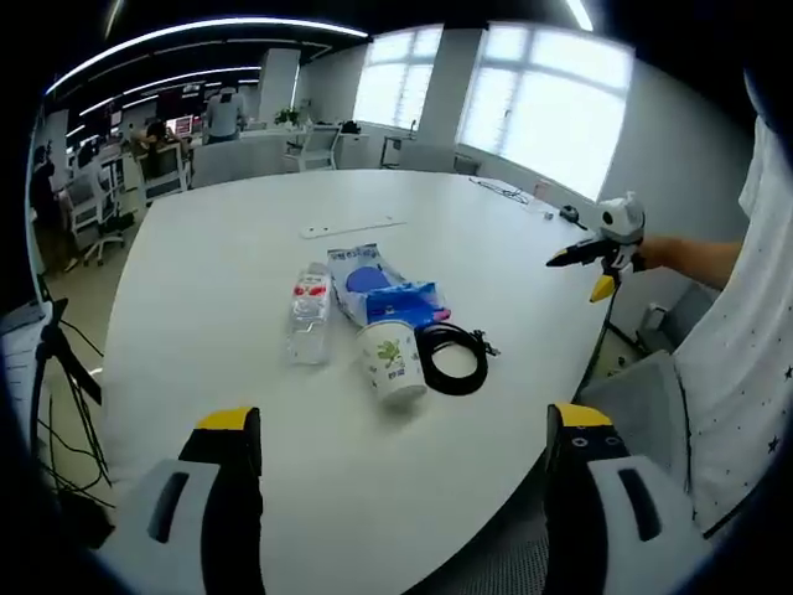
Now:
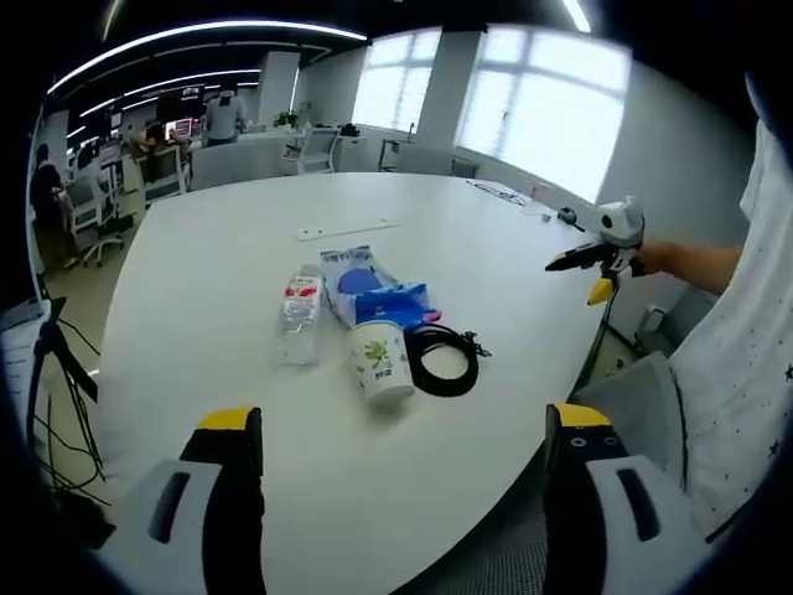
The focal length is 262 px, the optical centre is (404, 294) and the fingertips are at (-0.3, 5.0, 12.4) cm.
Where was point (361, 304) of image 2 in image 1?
[371, 303]
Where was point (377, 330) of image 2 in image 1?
[389, 329]
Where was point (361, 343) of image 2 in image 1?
[373, 343]
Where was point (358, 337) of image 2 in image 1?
[370, 337]
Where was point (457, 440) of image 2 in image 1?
[468, 439]
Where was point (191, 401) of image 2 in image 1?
[195, 402]
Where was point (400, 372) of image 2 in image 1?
[413, 371]
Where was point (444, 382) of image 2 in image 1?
[454, 380]
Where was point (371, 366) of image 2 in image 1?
[383, 366]
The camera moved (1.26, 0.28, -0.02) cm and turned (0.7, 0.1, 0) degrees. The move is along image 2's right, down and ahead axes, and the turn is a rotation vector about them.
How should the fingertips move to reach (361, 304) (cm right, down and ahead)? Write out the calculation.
Same point in image 1: (371, 303)
Lens distortion: small
Without the rotation = (371, 303) rotated by (-0.7, -0.1, 0) degrees = (371, 306)
Shift in x = 371 - 361 = 10 px
Pixels from centre = 371 - 404 = -33 px
Depth = (focal length × move right - pixels from centre × move ahead) / shift = (262 × 1.26 - (-33) × (-0.02)) / 10 = (330.12 - 0.66) / 10 = 329.46 / 10 = 32.9 cm
Right of the camera = (x - centre x) × depth / focal length = (361 - 404) × 32.9 / 262 = -5.4 cm
Down from the camera = (y - centre y) × depth / focal length = (304 - 294) × 32.9 / 262 = 1.3 cm
From the fingertips = (right, down, depth) - fingertips = (-5.4, 1.3, 32.9) - (-0.3, 5.0, 12.4) = (-5.1, -3.7, 20.5) cm
Would the fingertips close on that exact spot? no
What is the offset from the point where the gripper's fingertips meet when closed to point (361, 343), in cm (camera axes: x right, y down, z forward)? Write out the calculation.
Same point in image 1: (373, 343)
Lens distortion: too large to triangulate
Depth ≈ 27.7 cm
Right of the camera = (x - centre x) × depth / focal length = (361 - 404) × 27.7 / 262 = -4.5 cm
Down from the camera = (y - centre y) × depth / focal length = (343 - 294) × 27.7 / 262 = 5.2 cm
From the fingertips = (right, down, depth) - fingertips = (-4.5, 5.2, 27.7) - (-0.3, 5.0, 12.4) = (-4.2, 0.2, 15.3) cm
Would the fingertips close on that exact spot? no
